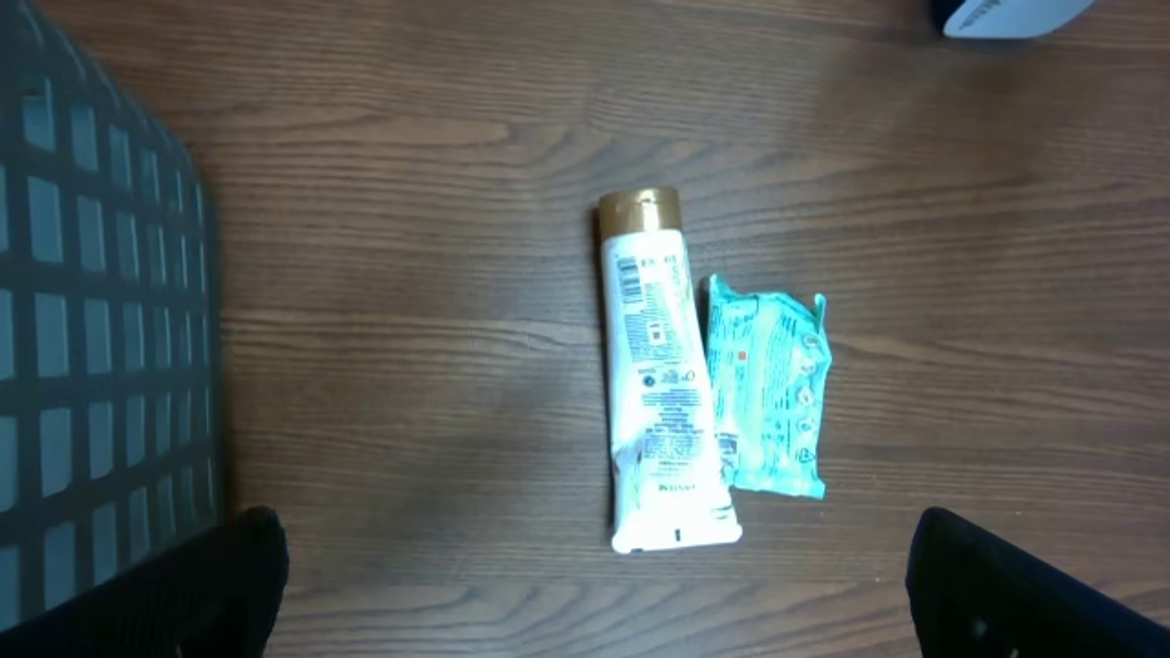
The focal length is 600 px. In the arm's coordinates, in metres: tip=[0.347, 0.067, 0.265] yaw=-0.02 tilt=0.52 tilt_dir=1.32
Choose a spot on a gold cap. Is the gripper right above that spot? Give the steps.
Gold cap: at (635, 211)
Going straight down, the gripper lands at: (527, 407)
Error right in the picture ≈ 0.057 m
Error up in the picture ≈ 0.112 m
Picture right, in the arm's axes = (cos(yaw), sin(yaw)) = (cos(-0.02), sin(-0.02)) = (1.000, -0.020)
Picture up, in the arm's axes = (-sin(yaw), cos(yaw)) = (0.020, 1.000)
Move = error right × picture right + error up × picture up = 0.057 × (1.000, -0.020) + 0.112 × (0.020, 1.000) = (0.059, 0.111) m
New position = tip + move = (0.347, 0.067) + (0.059, 0.111) = (0.406, 0.178) m
Distance to move = √(0.059² + 0.111²) = 0.126 m
Lined up (within 0.02 m)? 0.126 ≥ 0.02, so no
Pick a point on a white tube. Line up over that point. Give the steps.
White tube: at (671, 499)
Going straight down, the gripper lands at: (527, 407)
Error right in the picture ≈ 0.083 m
Error up in the picture ≈ -0.050 m
Picture right, in the arm's axes = (cos(yaw), sin(yaw)) = (cos(-0.02), sin(-0.02)) = (1.000, -0.020)
Picture up, in the arm's axes = (-sin(yaw), cos(yaw)) = (0.020, 1.000)
Move = error right × picture right + error up × picture up = 0.083 × (1.000, -0.020) + (-0.050) × (0.020, 1.000) = (0.082, -0.052) m
New position = tip + move = (0.347, 0.067) + (0.082, -0.052) = (0.429, 0.015) m
Distance to move = √(0.082² + (-0.052)²) = 0.097 m
Lined up before the move (within 0.02 m)? 0.097 ≥ 0.02, so no
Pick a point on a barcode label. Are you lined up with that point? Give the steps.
Barcode label: at (627, 265)
Going straight down, the gripper lands at: (527, 407)
Error right in the picture ≈ 0.053 m
Error up in the picture ≈ 0.081 m
Picture right, in the arm's axes = (cos(yaw), sin(yaw)) = (cos(-0.02), sin(-0.02)) = (1.000, -0.020)
Picture up, in the arm's axes = (-sin(yaw), cos(yaw)) = (0.020, 1.000)
Move = error right × picture right + error up × picture up = 0.053 × (1.000, -0.020) + 0.081 × (0.020, 1.000) = (0.055, 0.080) m
New position = tip + move = (0.347, 0.067) + (0.055, 0.080) = (0.402, 0.147) m
Distance to move = √(0.055² + 0.080²) = 0.097 m
Lined up (within 0.02 m)? 0.097 ≥ 0.02, so no
